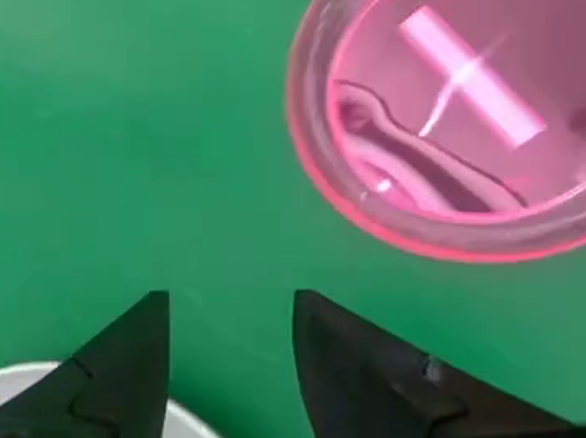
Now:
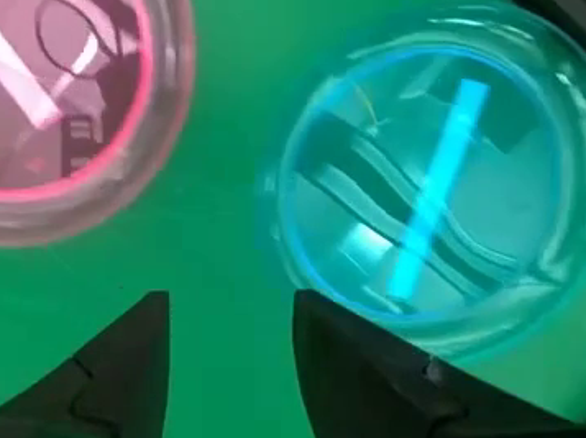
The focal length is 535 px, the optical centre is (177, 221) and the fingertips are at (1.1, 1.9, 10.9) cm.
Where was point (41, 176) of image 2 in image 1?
[557, 187]
